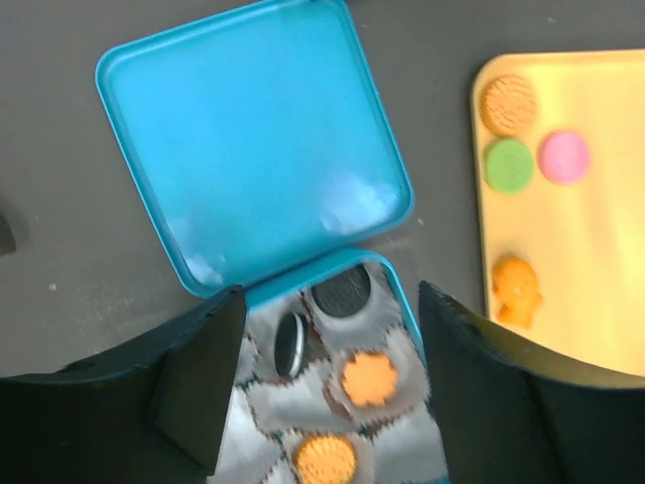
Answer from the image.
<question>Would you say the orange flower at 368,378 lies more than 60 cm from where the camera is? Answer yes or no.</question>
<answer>no</answer>
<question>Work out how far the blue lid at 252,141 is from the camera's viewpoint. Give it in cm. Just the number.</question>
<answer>29.3</answer>
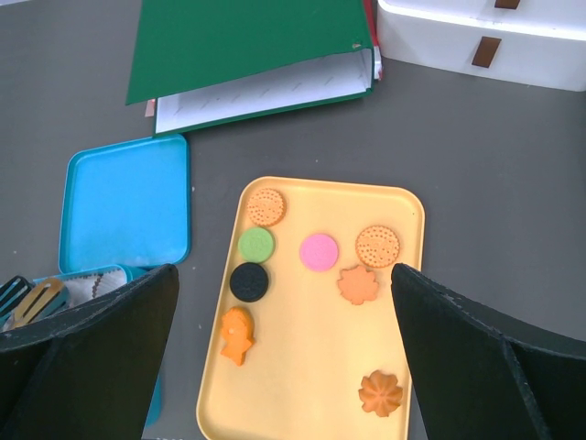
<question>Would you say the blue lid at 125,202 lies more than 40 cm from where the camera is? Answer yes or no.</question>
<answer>yes</answer>
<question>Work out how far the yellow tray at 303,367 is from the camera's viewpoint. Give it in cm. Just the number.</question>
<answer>39.1</answer>
